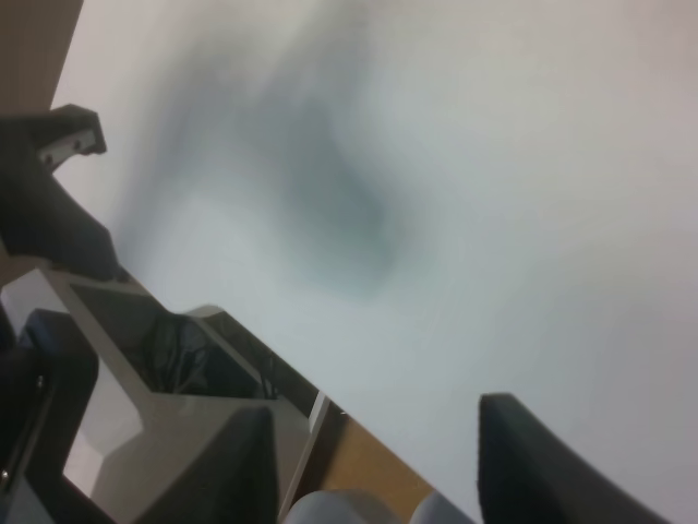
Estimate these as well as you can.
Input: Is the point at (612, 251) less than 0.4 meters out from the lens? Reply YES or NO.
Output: YES
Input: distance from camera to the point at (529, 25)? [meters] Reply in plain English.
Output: The depth is 0.253 meters.
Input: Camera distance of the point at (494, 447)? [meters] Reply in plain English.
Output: The camera is 0.108 meters from the point at (494, 447).
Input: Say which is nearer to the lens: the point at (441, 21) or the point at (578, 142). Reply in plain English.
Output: Going with the point at (578, 142).
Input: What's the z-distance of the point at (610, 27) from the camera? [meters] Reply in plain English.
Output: Roughly 0.229 meters.
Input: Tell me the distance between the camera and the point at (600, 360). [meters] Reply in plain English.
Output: The depth is 0.217 meters.
